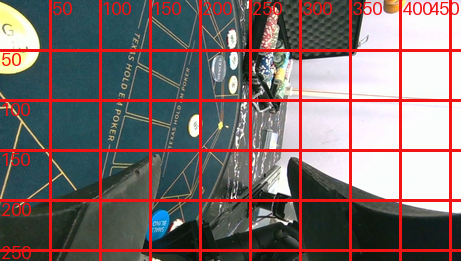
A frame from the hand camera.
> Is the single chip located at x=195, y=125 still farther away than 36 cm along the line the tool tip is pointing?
no
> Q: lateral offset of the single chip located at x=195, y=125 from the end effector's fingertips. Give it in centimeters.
left by 5.2 cm
